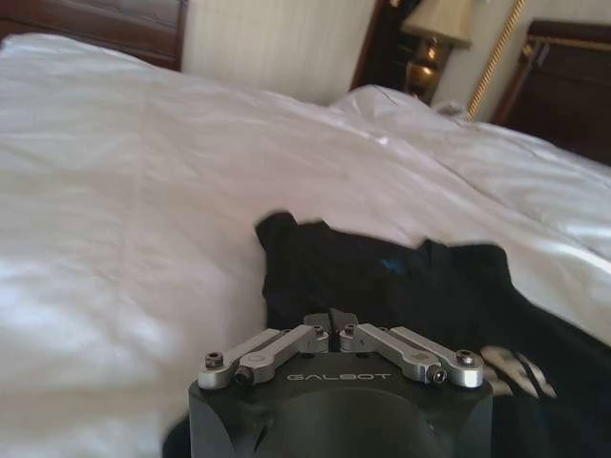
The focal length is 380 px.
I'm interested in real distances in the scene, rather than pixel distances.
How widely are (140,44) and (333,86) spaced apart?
170.6 cm

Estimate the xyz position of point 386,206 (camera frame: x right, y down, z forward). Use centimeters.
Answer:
(13.1, -4.8, 63.2)

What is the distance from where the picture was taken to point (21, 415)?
19.7 centimetres

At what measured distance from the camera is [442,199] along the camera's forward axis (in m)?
0.740

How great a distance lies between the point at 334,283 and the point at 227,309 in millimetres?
122

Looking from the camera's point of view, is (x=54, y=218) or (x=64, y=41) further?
(x=64, y=41)

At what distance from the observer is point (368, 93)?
1.496 metres

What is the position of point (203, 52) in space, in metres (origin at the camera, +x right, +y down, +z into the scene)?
(-0.823, -1.447, 2.970)

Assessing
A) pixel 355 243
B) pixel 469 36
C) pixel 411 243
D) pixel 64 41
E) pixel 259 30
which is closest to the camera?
pixel 355 243

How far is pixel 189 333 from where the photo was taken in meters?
0.283

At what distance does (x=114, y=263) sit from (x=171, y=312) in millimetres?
71

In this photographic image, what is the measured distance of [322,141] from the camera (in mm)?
893

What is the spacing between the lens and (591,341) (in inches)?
15.79

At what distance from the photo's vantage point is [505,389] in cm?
32.2

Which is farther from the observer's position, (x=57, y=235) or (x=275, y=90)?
(x=275, y=90)

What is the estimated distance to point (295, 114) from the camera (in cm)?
115.5

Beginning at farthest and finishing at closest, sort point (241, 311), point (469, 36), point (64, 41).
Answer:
point (469, 36)
point (64, 41)
point (241, 311)

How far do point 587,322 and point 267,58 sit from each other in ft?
10.447

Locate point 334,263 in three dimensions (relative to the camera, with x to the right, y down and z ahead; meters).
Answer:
(0.031, 0.033, 0.428)

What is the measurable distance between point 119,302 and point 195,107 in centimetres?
66.4

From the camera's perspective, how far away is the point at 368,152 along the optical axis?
890mm

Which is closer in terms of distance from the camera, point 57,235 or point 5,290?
point 5,290

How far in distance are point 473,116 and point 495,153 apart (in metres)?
1.468
